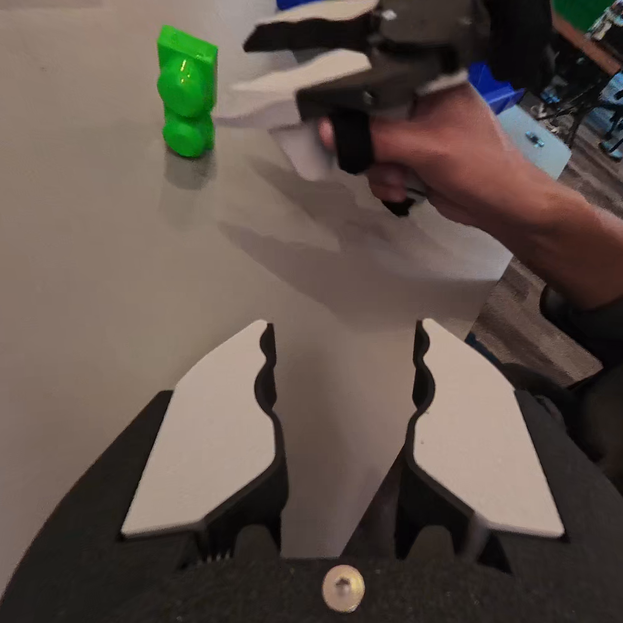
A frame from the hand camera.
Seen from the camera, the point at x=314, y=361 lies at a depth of 212mm.
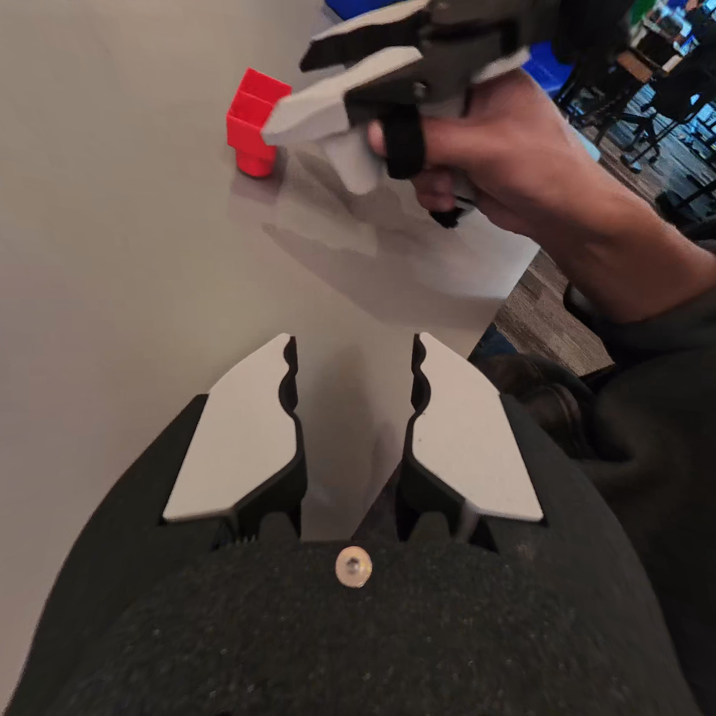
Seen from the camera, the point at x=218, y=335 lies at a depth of 167mm.
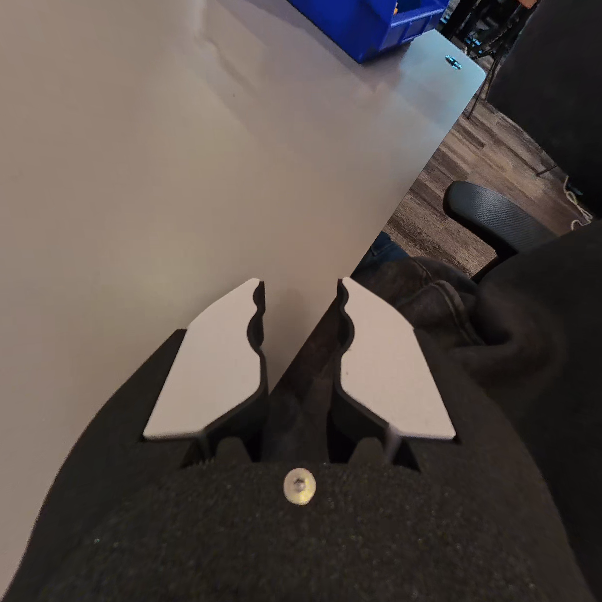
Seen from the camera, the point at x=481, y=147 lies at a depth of 1998mm.
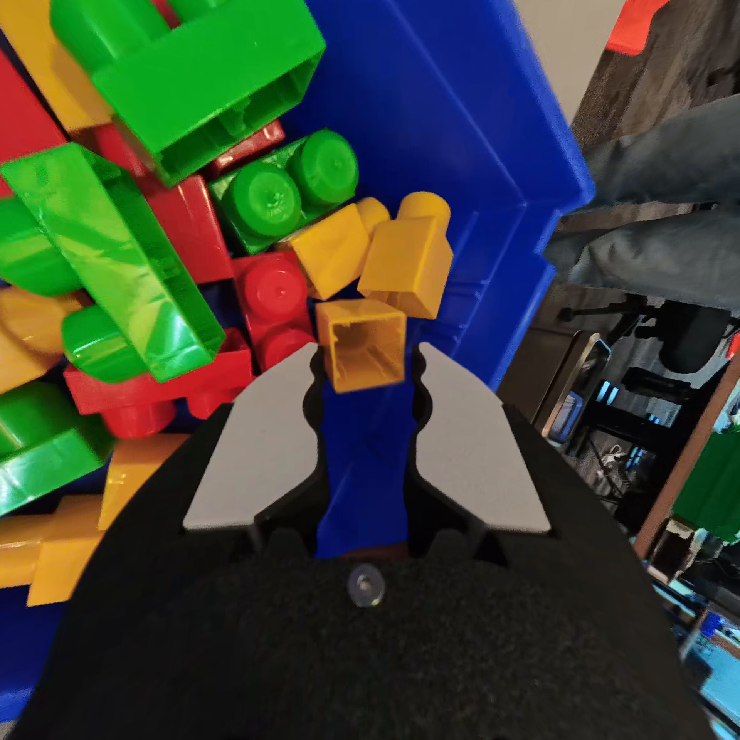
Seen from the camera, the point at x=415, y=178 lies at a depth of 158mm.
